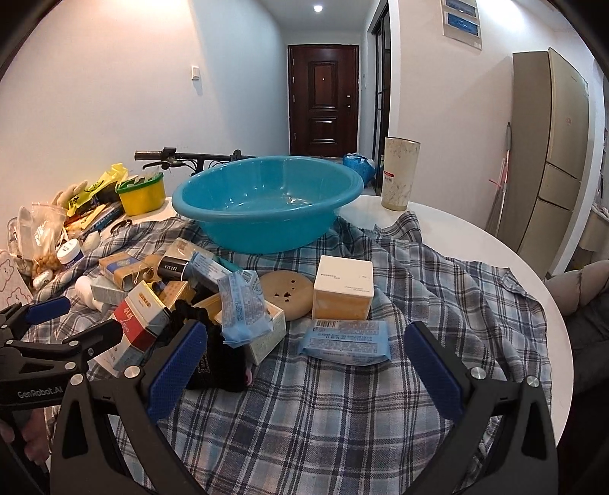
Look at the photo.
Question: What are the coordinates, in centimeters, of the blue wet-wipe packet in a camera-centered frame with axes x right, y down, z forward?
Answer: (3.9, 8.1, 20.7)

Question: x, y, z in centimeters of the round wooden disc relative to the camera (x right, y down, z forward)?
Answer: (-2.2, 5.0, 28.2)

